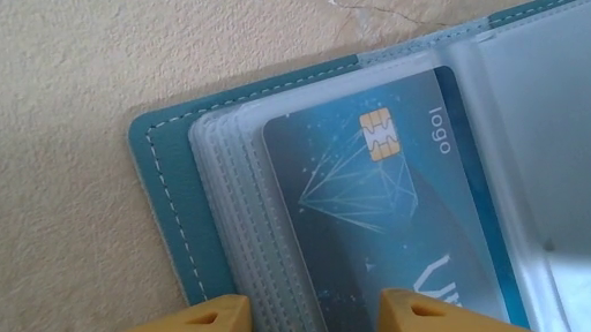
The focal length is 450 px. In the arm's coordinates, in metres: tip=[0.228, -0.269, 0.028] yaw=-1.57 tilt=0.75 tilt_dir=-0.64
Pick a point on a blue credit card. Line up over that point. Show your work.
Blue credit card: pixel (393, 208)
Spot straight below the gripper: (310, 310)
Offset right in the picture ≈ 0.019 m
Offset up in the picture ≈ 0.021 m
Picture right, in the arm's axes = (cos(yaw), sin(yaw)) = (cos(-1.57), sin(-1.57)) = (0.001, -1.000)
Picture up, in the arm's axes = (-sin(yaw), cos(yaw)) = (1.000, 0.001)
Move = offset right · picture right + offset up · picture up = 0.019 · (0.001, -1.000) + 0.021 · (1.000, 0.001) = (0.021, -0.019) m
Goal = tip + move = (0.228, -0.269) + (0.021, -0.019) = (0.249, -0.288) m
Distance to move = √(0.021² + (-0.019)²) = 0.028 m
Lined up to begin with (within 0.02 m)? 0.028 ≥ 0.02, so no
